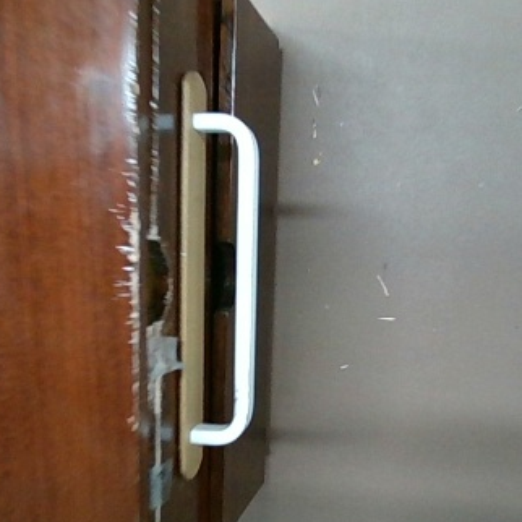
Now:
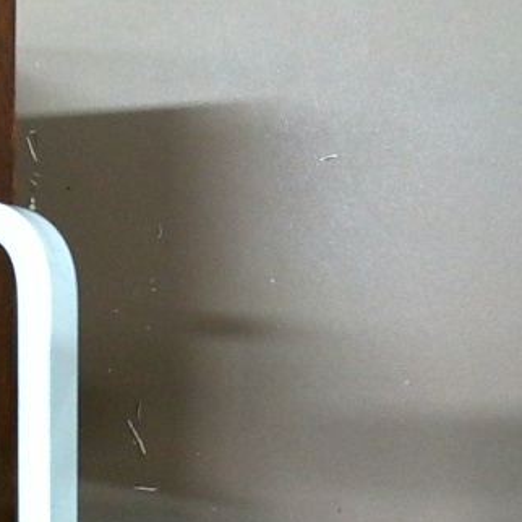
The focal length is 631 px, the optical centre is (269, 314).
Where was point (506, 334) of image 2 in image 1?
out of view
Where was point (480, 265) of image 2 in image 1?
out of view
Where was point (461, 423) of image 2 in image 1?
out of view
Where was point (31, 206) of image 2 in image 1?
[313, 134]
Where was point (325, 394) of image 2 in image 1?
[511, 254]
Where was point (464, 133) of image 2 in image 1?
out of view
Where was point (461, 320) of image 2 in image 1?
out of view
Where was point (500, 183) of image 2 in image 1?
out of view
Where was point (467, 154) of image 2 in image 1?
out of view
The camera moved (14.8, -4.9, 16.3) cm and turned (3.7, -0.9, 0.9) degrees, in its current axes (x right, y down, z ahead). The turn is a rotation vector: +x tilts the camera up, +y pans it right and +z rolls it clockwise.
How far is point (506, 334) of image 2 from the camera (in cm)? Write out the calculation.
Match in image 1: out of view, so can't triangulate
Estimated depth ≈ 24.3 cm
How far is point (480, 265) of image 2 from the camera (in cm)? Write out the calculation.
Match in image 1: out of view, so can't triangulate
Estimated depth ≈ 24.4 cm
